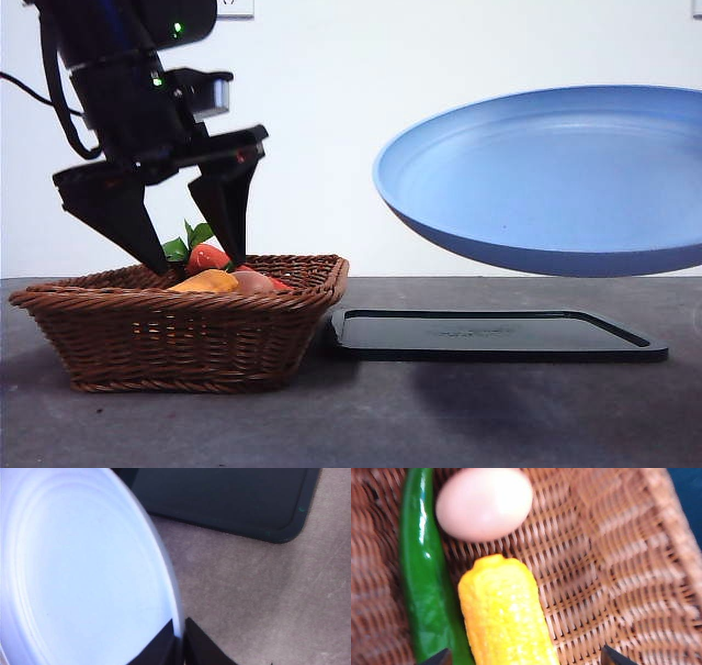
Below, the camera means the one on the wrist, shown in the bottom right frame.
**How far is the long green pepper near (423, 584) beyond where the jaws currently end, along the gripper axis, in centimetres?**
4.3 cm

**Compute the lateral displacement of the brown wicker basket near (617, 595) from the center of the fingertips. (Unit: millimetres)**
right: 66 mm

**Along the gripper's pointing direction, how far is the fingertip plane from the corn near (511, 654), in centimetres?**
1.7 cm

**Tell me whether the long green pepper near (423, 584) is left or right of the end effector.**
left

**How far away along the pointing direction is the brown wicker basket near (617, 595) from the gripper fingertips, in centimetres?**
8.0 cm

